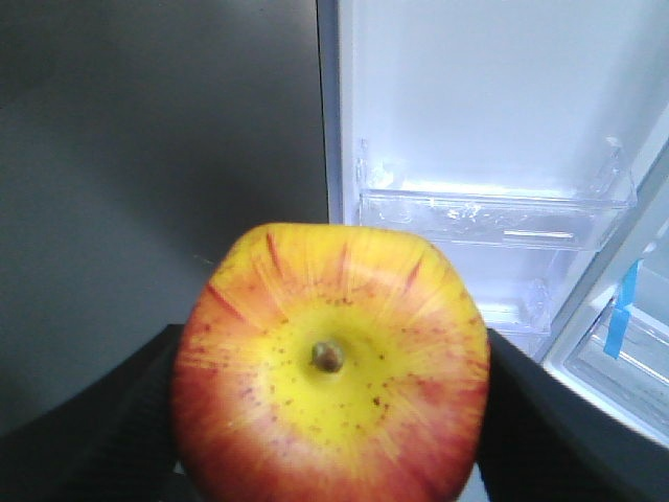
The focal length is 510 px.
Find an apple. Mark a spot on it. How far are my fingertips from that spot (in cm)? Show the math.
Where the fingertips would meet: at (335, 363), depth: about 12.0 cm
Apple: at (332, 361), depth: about 9.4 cm
Ahead = object depth - fingertip depth = 9.4 - 12.0 = -2.6 cm
Right of the fingertips: about -0.1 cm
Down from the fingertips: about -0.7 cm
Distance = sqrt(ahead^2 + right^2 + down^2) = sqrt((-2.6)^2 + (-0.1)^2 + (-0.7)^2) = 2.7 cm
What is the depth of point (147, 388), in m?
0.085
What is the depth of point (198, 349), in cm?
9.1
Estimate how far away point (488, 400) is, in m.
0.089
